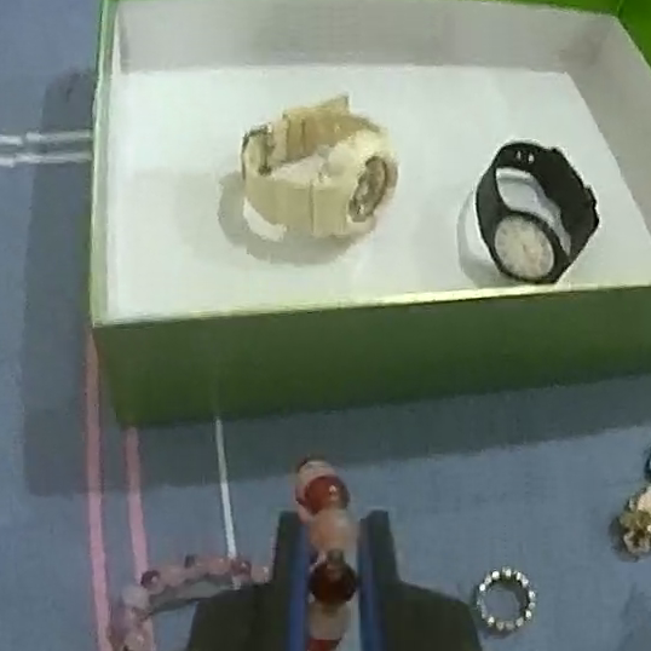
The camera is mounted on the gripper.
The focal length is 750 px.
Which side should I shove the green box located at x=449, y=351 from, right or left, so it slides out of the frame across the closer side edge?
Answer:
left
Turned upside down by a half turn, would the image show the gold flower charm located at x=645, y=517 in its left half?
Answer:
yes
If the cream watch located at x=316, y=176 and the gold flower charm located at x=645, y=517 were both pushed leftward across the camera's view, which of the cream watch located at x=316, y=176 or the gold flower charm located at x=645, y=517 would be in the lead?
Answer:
the cream watch
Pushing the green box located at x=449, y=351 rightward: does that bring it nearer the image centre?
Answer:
no
